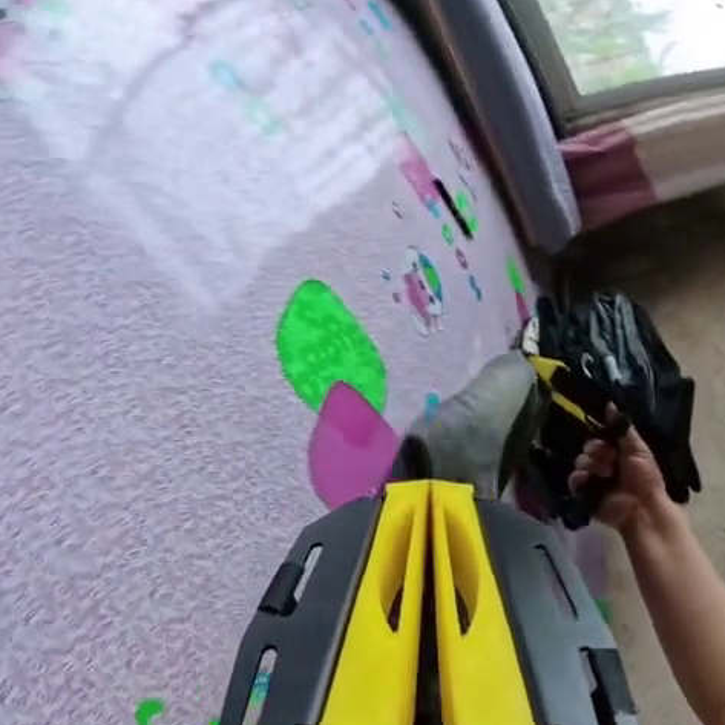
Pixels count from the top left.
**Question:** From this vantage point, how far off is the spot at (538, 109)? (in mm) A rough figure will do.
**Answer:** 1273 mm

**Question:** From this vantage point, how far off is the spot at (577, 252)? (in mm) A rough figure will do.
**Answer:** 1904 mm

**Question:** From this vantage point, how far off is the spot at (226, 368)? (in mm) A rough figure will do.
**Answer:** 337 mm

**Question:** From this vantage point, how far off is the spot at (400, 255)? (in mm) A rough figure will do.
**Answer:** 642 mm

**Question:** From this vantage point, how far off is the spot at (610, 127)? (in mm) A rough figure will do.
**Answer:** 1476 mm

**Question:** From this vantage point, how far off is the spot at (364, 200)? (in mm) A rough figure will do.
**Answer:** 598 mm

